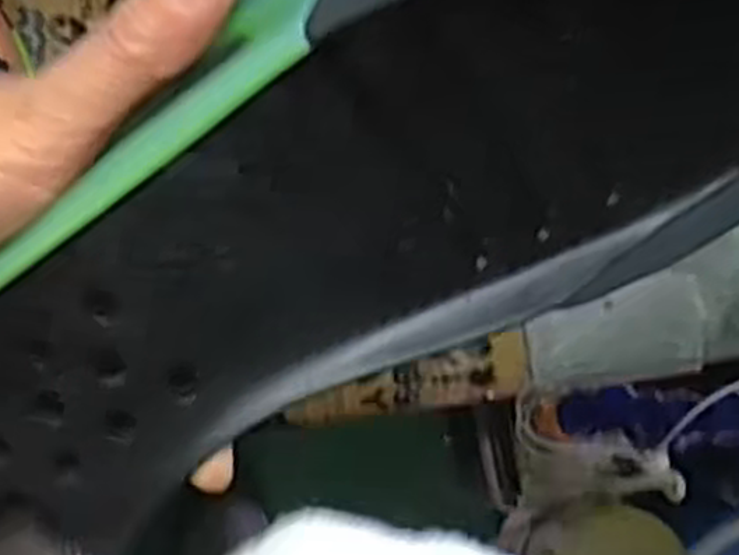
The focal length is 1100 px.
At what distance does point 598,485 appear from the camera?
626 millimetres

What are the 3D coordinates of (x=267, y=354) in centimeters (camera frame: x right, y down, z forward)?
(-2.6, 2.0, 27.8)

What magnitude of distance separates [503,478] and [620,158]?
0.400 m

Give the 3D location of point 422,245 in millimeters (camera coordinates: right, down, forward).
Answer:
(12, -8, 279)

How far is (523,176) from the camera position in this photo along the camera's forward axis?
27.6 cm

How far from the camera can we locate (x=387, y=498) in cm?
137.1

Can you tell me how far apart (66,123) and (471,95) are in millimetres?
92

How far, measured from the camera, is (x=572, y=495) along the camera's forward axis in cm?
62.7

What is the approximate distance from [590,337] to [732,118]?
1.020 ft

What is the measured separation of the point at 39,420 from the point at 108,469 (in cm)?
2.4

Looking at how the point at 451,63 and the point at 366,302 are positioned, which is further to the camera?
the point at 366,302

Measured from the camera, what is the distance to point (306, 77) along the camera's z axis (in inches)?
9.65

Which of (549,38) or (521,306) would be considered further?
(521,306)

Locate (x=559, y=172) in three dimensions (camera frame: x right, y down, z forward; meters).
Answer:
(0.044, -0.024, 0.278)

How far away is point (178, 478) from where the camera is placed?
10.90 inches

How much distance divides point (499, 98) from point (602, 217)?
44 mm

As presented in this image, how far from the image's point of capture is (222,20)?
22.6 centimetres

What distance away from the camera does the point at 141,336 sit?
26.3 cm

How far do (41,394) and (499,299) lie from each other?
11.7 centimetres

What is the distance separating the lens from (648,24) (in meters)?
0.259
